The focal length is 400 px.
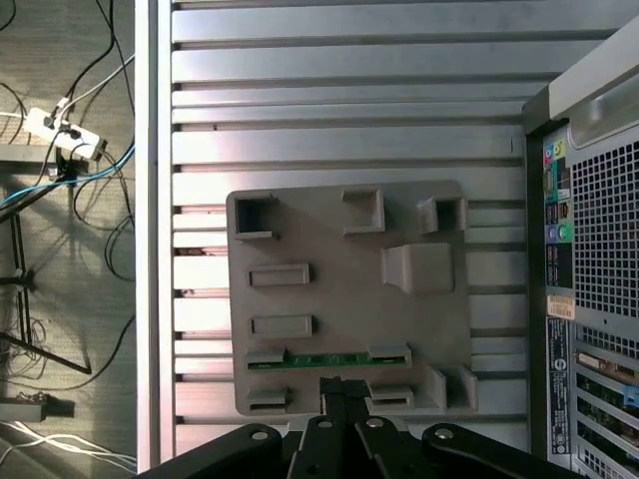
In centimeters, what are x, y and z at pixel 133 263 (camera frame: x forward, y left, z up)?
(122.6, 57.4, -5.8)

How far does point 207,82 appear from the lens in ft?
1.248

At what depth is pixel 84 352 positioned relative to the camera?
1.221 meters

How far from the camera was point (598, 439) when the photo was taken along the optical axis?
304mm

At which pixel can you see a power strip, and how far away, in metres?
(64, 141), 1.203 metres

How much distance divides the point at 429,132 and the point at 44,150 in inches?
48.76

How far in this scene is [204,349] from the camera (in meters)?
0.373

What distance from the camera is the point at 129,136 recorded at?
4.073ft

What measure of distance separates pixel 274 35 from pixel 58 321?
4.028ft

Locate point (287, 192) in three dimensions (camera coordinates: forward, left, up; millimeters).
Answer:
(365, 28, 49)

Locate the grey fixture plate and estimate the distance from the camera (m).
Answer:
[349, 298], 0.361 m

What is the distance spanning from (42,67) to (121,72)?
0.852 ft

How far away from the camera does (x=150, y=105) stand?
378 millimetres

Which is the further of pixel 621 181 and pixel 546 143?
pixel 546 143

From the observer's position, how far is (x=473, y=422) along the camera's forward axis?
363 mm

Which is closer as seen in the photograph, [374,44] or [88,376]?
[374,44]

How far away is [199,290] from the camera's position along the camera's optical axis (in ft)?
1.234

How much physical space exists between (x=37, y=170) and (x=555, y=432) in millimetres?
1418

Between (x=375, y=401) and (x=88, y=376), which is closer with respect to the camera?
(x=375, y=401)
